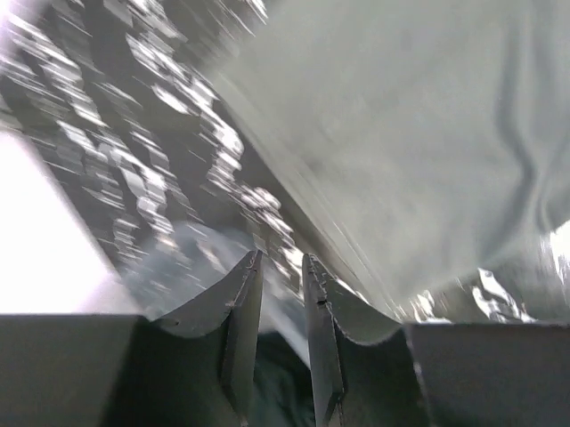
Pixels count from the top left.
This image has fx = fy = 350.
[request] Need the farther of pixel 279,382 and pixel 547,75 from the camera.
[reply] Pixel 279,382.
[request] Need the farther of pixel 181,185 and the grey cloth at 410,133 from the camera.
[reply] Pixel 181,185.
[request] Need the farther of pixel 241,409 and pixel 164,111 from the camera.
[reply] Pixel 164,111.
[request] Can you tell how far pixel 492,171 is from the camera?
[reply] 27.4 cm.
